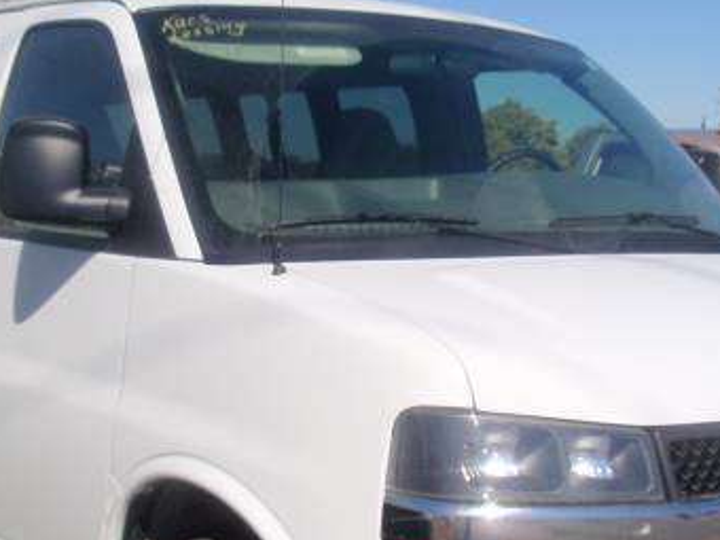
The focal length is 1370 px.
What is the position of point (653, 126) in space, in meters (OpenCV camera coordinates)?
(0.94, -0.46, 4.44)

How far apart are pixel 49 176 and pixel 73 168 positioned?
6cm

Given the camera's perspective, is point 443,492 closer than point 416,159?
Yes

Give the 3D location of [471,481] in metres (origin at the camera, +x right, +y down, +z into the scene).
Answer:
(0.20, 0.38, 2.47)

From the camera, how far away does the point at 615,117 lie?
438cm

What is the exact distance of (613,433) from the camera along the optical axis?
2.50 m

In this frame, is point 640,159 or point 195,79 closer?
point 195,79

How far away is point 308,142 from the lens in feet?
11.7

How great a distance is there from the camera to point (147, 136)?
133 inches

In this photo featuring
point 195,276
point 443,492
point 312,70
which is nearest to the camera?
point 443,492

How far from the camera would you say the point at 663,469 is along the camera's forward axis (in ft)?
8.22

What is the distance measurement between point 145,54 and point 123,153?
263 millimetres

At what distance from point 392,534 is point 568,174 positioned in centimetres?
168

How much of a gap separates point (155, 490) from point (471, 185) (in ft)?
3.94

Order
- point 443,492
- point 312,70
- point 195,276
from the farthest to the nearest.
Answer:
point 312,70
point 195,276
point 443,492

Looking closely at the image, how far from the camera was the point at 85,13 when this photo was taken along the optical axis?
12.6ft

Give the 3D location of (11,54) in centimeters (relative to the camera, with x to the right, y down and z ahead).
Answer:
(-105, -65, 414)

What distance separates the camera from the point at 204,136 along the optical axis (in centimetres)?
339

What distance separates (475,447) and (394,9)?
212 centimetres

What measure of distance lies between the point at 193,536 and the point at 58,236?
0.93 m

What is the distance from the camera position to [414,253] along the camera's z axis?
3232 millimetres

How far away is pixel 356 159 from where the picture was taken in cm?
365

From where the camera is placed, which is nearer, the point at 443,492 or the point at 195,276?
the point at 443,492
